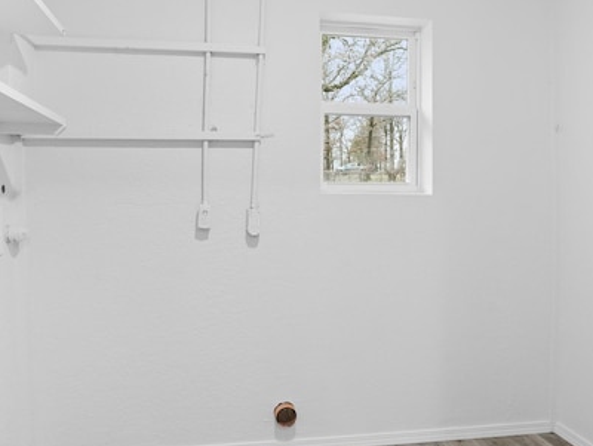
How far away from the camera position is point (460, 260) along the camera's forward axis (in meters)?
2.56

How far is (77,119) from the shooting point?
2193 mm

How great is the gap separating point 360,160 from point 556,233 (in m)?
1.03

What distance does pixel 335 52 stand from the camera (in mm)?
2568

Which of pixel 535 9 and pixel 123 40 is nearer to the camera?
pixel 123 40

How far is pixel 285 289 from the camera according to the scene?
240cm

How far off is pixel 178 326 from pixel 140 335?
168 millimetres

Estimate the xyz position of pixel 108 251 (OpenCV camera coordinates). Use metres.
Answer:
(-0.81, 0.12, 2.25)

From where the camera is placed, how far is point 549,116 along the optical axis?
8.54 ft

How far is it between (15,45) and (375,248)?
1766 millimetres

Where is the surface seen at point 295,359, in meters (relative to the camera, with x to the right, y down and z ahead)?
(-0.01, 0.62, 2.43)

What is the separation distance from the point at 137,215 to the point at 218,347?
687 mm

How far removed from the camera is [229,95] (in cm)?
231

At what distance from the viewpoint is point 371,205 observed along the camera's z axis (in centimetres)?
246

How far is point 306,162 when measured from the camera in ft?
7.85

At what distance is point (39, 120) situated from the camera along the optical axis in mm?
1882

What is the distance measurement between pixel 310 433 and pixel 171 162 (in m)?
1.39

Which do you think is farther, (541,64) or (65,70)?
(541,64)

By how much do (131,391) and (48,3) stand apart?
1703mm

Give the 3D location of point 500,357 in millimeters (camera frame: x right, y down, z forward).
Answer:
(995, 655, 2626)
